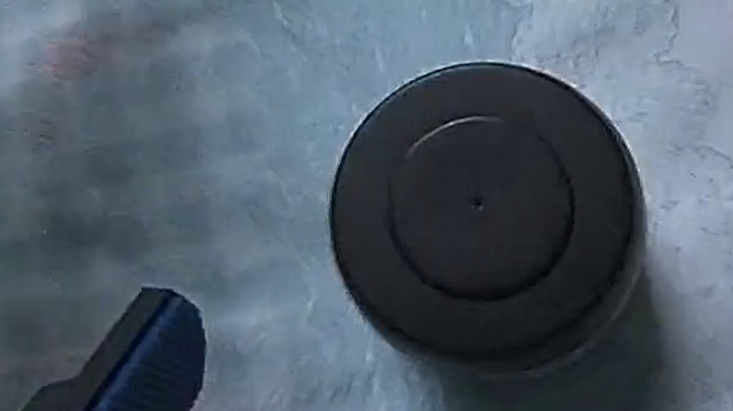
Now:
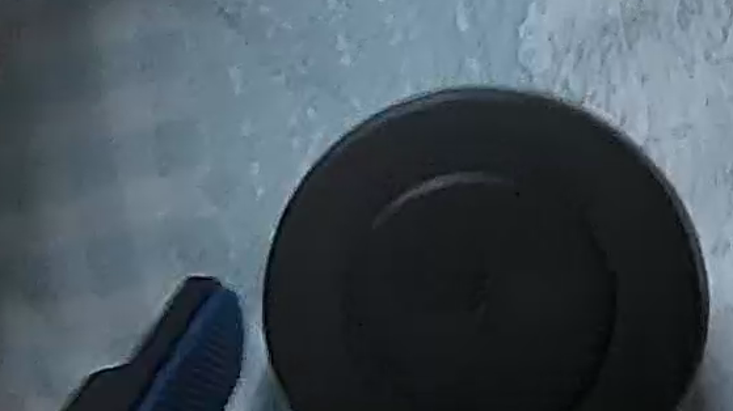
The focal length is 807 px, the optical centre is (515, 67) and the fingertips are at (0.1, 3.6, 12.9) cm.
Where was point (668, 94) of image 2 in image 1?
[626, 89]
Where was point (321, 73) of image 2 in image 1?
[362, 77]
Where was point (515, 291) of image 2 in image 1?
[509, 199]
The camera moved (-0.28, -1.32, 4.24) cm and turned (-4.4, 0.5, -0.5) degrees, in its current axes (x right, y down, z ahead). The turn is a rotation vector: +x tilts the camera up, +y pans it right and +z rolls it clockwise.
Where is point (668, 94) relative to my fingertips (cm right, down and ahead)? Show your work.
In image 1: (626, 89)
Lens distortion: small
Corrected for the turn = (626, 89) rotated by (4.4, -0.5, 0.5) degrees = (619, 28)
Parallax in y = 28 - 94 = -66 px
Pixels from centre = 28 - 67 = -39 px
Depth = (focal length * move down - pixels from centre * move ahead) / parallax = (807 * (-1.32) - (-39) * 4.24) / (-66) = (-1065.24 - (-165.36)) / (-66) = -899.88 / (-66) = 13.6 cm
Right of the camera = (x - centre x) * depth / focal length = (668 - 515) * 13.6 / 807 = 2.6 cm
Down from the camera = (y - centre y) * depth / focal length = (94 - 67) * 13.6 / 807 = 0.5 cm
From the fingertips = (right, down, depth) - fingertips = (2.6, 0.5, 13.6) - (0.1, 3.6, 12.9) = (2.5, -3.1, 0.7) cm
If I closed now, would that point be between the fingertips? no
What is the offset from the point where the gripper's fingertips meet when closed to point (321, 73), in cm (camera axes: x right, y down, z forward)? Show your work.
In image 1: (362, 77)
Lens distortion: small
Corrected for the turn = (362, 77) rotated by (4.4, -0.5, 0.5) degrees = (355, 14)
Parallax in y = 14 - 73 = -59 px
Pixels from centre = 14 - 67 = -53 px
Depth = (focal length * move down - pixels from centre * move ahead) / parallax = (807 * (-1.32) - (-53) * 4.24) / (-59) = (-1065.24 - (-224.72)) / (-59) = -840.52 / (-59) = 14.2 cm
Right of the camera = (x - centre x) * depth / focal length = (321 - 515) * 14.2 / 807 = -3.4 cm
Down from the camera = (y - centre y) * depth / focal length = (73 - 67) * 14.2 / 807 = 0.1 cm
From the fingertips = (right, down, depth) - fingertips = (-3.4, 0.1, 14.2) - (0.1, 3.6, 12.9) = (-3.5, -3.5, 1.3) cm
If I closed now, would that point be between the fingertips? no
